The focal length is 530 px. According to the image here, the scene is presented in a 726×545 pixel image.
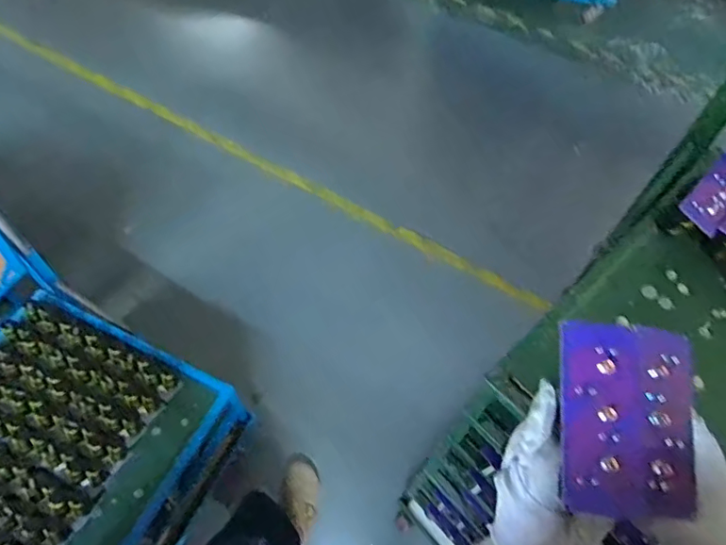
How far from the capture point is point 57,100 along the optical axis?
5.782 feet

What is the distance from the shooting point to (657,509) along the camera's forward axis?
15.07 inches

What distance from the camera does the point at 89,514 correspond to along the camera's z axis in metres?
1.029

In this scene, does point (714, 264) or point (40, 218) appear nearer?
point (714, 264)

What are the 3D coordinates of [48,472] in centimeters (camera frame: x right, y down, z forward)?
(-62.7, 39.9, 105.6)

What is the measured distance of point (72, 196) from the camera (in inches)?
69.35

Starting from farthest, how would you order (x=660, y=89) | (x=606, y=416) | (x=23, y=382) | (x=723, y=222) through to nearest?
(x=660, y=89) → (x=23, y=382) → (x=723, y=222) → (x=606, y=416)

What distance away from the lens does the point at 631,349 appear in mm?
418

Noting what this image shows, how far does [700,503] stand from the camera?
39.3cm

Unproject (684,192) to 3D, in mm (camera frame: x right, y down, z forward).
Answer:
(423, -105, 698)

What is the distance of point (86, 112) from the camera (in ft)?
5.859

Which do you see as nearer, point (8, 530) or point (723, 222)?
point (723, 222)

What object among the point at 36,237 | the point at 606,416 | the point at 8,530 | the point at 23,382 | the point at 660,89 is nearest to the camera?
the point at 606,416

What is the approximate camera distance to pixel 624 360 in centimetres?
41.2

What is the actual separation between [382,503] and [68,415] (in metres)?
0.794

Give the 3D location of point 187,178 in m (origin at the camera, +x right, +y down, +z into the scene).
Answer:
(-0.625, -0.333, 1.882)

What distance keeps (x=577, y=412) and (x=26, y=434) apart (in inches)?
43.84

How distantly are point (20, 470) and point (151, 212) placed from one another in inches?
39.35

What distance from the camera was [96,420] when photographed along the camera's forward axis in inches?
43.49

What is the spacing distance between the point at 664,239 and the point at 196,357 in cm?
137.6

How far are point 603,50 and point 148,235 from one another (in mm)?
2211

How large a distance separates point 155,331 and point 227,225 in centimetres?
45.6
